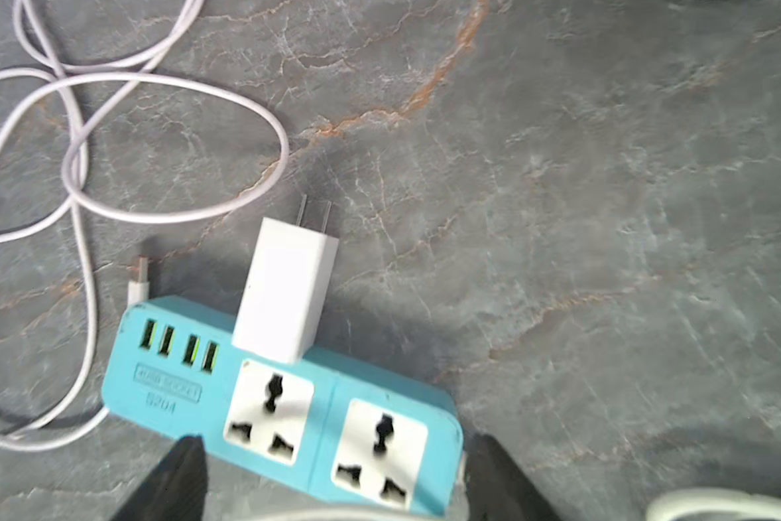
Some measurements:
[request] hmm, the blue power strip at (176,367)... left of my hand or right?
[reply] left
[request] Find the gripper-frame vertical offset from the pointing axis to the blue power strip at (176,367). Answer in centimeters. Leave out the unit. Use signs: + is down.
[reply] 5.9
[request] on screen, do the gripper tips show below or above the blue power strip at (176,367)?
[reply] below
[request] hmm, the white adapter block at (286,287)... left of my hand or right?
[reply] left
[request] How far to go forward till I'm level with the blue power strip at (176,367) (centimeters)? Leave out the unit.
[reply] 8.6
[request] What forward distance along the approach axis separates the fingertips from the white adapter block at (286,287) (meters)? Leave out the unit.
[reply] 0.086
